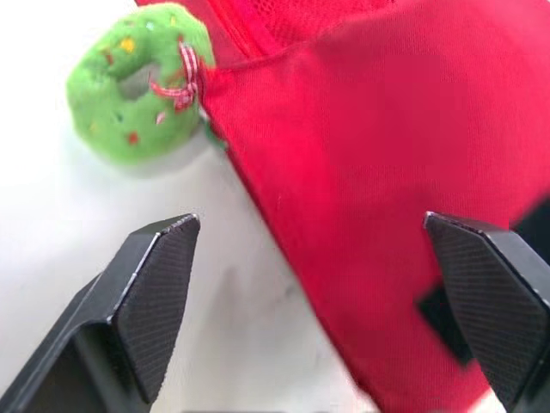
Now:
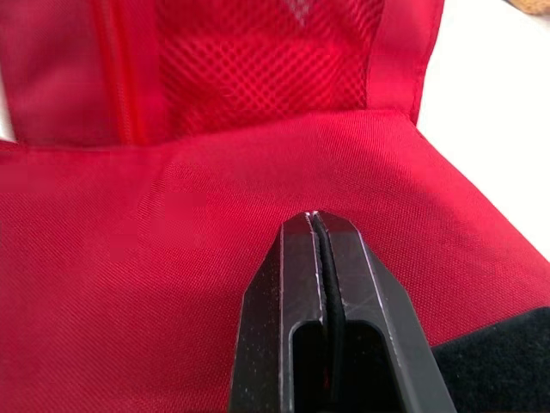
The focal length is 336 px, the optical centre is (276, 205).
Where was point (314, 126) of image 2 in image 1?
out of view
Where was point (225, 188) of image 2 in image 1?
out of view
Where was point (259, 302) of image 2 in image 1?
on the gripper
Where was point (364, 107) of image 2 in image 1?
out of view
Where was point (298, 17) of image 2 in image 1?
out of view
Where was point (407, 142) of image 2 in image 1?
out of view
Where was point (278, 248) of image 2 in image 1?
on the gripper
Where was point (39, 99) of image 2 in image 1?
out of view
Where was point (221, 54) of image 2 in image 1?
out of view
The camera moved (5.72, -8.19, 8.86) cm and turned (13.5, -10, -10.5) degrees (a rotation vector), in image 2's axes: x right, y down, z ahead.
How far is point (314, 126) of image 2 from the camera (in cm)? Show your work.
Same point in image 1: out of view, so can't triangulate
Depth by eye ~ 12.4 cm
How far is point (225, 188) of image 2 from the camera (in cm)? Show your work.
Same point in image 1: out of view, so can't triangulate
Depth by eye ~ 11.0 cm
